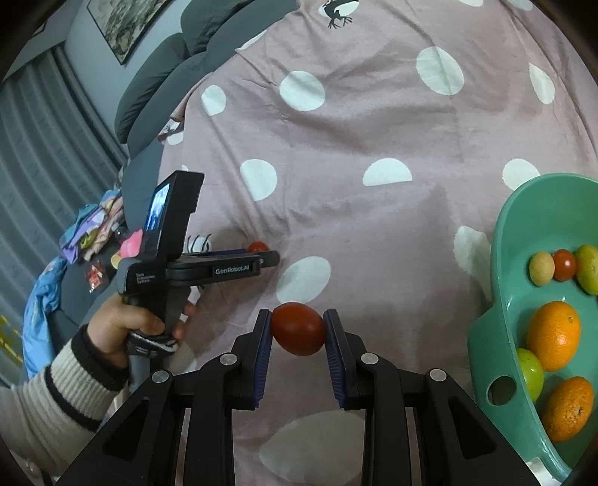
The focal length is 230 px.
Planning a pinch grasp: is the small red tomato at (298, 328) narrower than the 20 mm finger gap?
No.
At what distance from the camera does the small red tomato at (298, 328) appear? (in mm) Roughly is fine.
107
